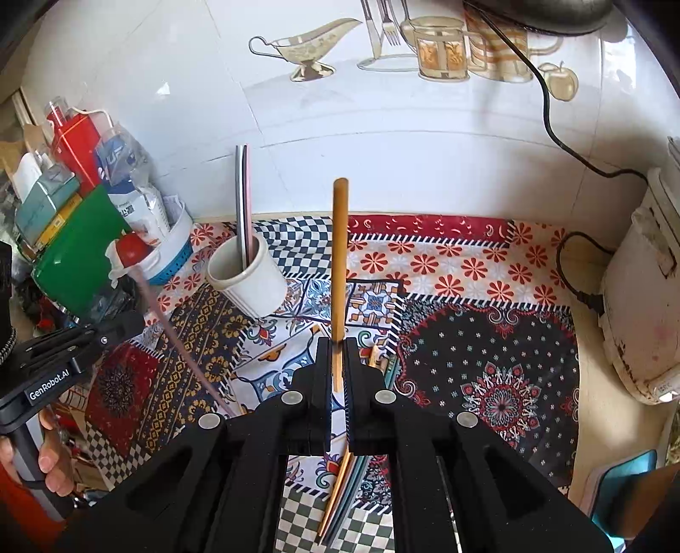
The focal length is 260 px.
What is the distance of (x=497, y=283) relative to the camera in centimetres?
30.7

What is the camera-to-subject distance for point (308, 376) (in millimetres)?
96

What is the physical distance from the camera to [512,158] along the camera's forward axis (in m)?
0.235

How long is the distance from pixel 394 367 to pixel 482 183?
25.4cm

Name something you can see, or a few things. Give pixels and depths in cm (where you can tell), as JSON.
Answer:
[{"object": "cup", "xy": [247, 277], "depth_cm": 29.9}, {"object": "green board", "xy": [81, 255]}, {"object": "yellow chopstick", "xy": [340, 255]}, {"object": "black cord", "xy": [559, 264]}]

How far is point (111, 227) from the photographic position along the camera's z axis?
42.6 cm

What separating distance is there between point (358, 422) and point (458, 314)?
10.75 inches

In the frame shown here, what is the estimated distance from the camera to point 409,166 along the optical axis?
0.988 feet

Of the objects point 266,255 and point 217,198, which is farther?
point 217,198

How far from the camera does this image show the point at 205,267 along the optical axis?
0.457 metres

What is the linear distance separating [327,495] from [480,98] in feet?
1.482

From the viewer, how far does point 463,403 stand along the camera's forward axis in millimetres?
235

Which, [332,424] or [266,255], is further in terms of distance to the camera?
[266,255]

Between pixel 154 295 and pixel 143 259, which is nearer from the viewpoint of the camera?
pixel 143 259

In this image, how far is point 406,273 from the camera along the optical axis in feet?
1.156

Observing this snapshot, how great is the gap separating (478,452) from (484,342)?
26.4 centimetres

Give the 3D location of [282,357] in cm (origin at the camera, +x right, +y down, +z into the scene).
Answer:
(-6.4, 9.8, 32.3)

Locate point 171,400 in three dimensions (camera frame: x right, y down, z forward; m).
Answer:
(-0.248, 0.183, 0.316)
